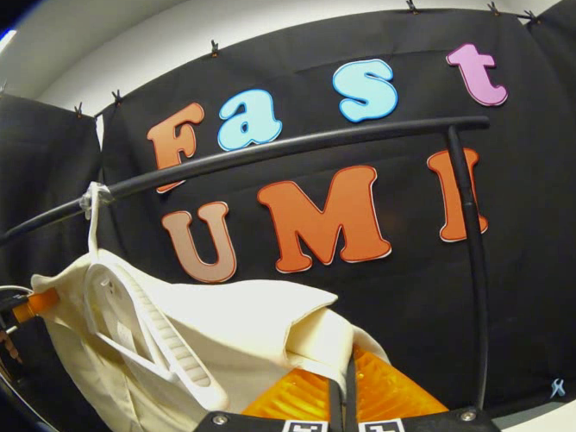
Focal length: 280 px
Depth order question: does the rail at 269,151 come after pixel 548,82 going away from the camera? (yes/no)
no
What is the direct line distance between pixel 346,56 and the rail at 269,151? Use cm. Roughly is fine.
80
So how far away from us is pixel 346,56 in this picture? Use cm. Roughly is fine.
80
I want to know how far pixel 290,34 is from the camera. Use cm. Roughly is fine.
87
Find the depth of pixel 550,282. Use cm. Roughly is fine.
63
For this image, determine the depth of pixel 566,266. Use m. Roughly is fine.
0.60
